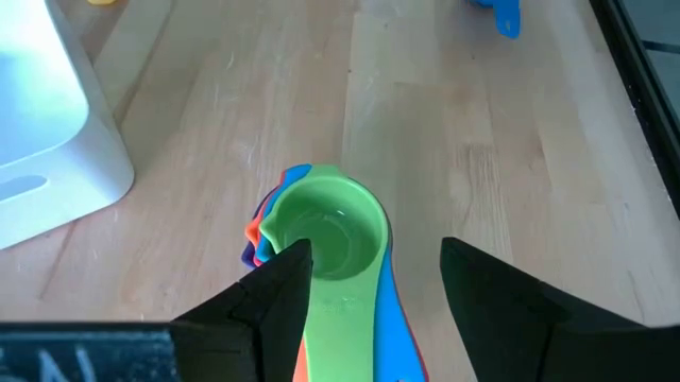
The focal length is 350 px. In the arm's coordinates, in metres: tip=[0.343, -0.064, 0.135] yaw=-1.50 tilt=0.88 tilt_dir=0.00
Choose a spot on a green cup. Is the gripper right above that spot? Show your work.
Green cup: pixel (326, 211)
Spot straight below the gripper: (351, 299)
Error right in the picture ≈ -0.013 m
Error up in the picture ≈ 0.057 m
Picture right, in the arm's axes = (cos(yaw), sin(yaw)) = (cos(-1.50), sin(-1.50)) = (0.071, -0.997)
Picture up, in the arm's axes = (-sin(yaw), cos(yaw)) = (0.997, 0.071)
Move = error right · picture right + error up · picture up = -0.013 · (0.071, -0.997) + 0.057 · (0.997, 0.071) = (0.056, 0.017) m
New position = tip + move = (0.343, -0.064) + (0.056, 0.017) = (0.399, -0.047) m
Length of the move = √(0.056² + 0.017²) = 0.059 m
Lined up (within 0.02 m)? 0.059 ≥ 0.02, so no
